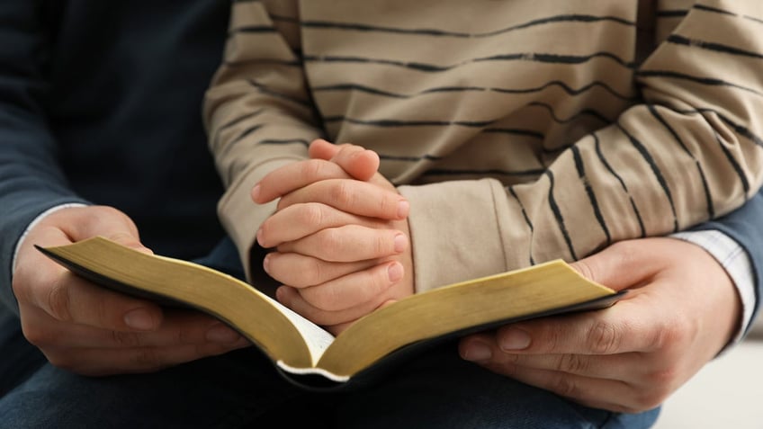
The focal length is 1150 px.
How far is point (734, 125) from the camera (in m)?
0.671
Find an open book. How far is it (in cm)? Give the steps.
Pixel: (362, 335)
Opposite edges: (42, 250), (609, 304)
Size in pixels = √((609 - 42)² + (304 - 250)²) = 570 px
Physical size ≈ 27.0 cm
Distance = focal length · physical size / size in pixels = 1150 · 27.0 / 570 = 54.5 cm
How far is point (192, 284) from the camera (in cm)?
55.8
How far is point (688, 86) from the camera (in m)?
0.689
